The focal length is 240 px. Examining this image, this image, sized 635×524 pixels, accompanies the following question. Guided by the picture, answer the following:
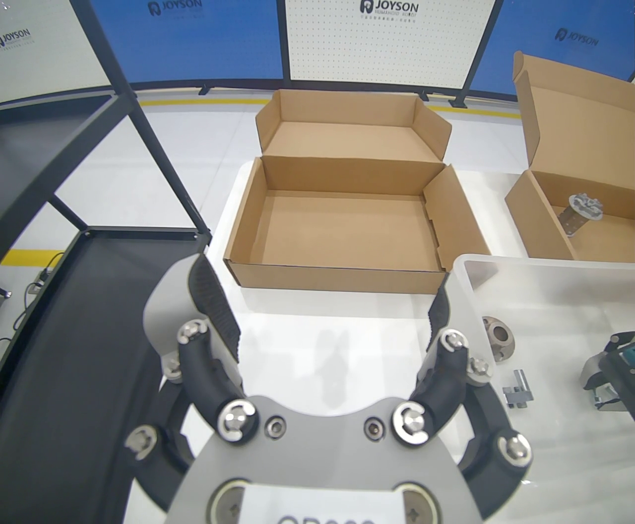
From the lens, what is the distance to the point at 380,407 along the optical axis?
0.208ft

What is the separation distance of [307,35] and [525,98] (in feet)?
4.857

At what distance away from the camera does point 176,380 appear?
0.082m

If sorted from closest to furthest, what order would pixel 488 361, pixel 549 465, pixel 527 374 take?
pixel 488 361, pixel 549 465, pixel 527 374

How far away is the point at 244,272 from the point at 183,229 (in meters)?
0.409

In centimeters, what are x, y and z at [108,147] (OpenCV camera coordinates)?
(-128.3, -72.5, 139.8)

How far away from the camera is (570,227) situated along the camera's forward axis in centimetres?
36.6

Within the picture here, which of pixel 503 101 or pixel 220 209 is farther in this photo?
pixel 503 101

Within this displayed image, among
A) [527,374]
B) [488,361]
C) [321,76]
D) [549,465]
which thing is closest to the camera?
[488,361]

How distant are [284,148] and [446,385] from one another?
16.73 inches

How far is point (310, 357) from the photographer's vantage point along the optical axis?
275mm

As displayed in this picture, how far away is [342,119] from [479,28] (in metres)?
1.630

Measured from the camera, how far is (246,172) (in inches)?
17.70

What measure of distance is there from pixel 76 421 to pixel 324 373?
40.7 centimetres

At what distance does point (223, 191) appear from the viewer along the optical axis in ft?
4.076

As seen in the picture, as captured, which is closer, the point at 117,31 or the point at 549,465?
the point at 549,465

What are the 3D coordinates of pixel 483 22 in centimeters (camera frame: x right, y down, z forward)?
(100.1, -143.2, 124.4)

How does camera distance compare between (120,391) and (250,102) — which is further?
(250,102)

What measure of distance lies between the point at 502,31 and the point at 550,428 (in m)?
2.131

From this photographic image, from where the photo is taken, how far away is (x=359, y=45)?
1366mm

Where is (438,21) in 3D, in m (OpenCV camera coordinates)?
(0.714, -1.401, 1.247)

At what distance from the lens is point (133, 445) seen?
66mm

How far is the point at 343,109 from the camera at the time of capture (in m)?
0.493
